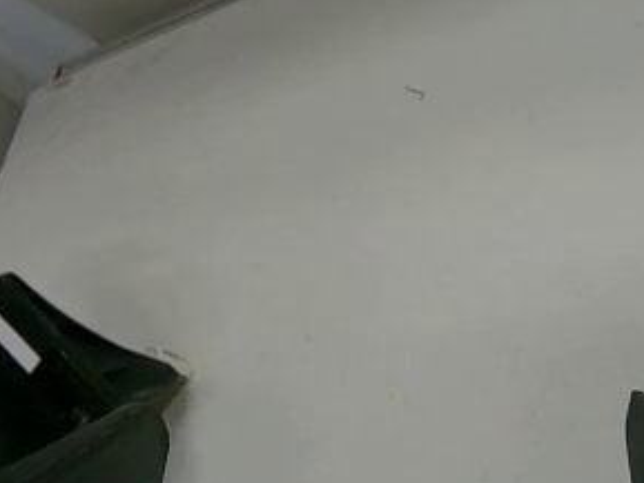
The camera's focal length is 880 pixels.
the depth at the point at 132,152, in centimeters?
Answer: 76.9 centimeters
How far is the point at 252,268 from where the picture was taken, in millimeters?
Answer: 595 millimeters
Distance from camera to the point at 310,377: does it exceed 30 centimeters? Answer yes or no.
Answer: yes
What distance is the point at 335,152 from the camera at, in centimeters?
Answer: 59.7 centimeters
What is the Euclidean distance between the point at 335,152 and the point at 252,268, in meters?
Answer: 0.095 meters
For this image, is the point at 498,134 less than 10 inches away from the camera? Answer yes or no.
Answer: no
